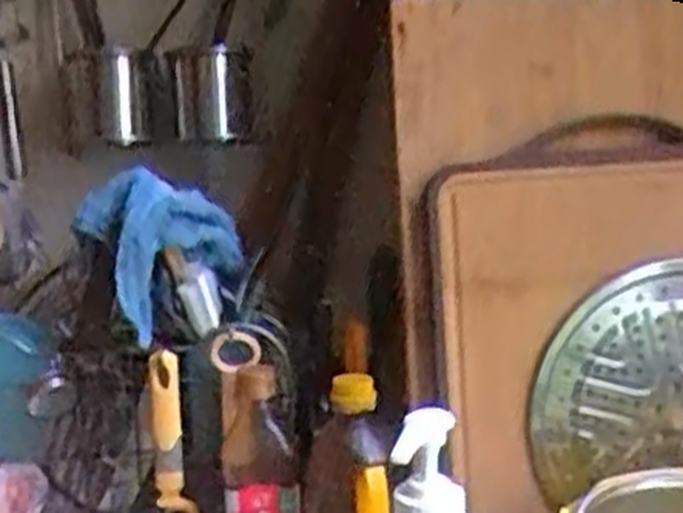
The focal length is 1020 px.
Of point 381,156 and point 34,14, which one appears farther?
point 34,14

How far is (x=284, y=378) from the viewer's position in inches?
35.12

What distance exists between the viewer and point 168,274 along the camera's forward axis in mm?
870

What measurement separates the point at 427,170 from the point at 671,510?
324 mm

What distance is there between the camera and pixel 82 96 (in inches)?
38.90

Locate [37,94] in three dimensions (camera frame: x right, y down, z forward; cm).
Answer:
(-28.9, -15.4, 98.1)

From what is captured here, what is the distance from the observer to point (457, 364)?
0.84 metres

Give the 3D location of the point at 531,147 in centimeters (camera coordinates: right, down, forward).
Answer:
(17.0, -9.8, 92.0)

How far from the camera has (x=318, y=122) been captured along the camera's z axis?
38.00 inches

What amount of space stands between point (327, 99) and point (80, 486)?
416 mm

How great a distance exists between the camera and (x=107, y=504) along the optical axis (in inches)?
36.14

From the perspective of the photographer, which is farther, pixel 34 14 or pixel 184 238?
pixel 34 14

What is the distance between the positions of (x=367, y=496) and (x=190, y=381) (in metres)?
0.19

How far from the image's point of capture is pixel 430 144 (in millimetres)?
848

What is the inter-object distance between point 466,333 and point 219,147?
328 millimetres

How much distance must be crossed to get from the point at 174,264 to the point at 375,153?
0.644ft

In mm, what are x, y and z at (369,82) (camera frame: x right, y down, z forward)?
(23, -147, 871)

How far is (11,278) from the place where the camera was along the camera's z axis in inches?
39.87

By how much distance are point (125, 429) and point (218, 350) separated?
0.11 meters

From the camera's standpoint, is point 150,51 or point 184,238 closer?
point 184,238

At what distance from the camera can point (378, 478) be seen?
0.79 metres
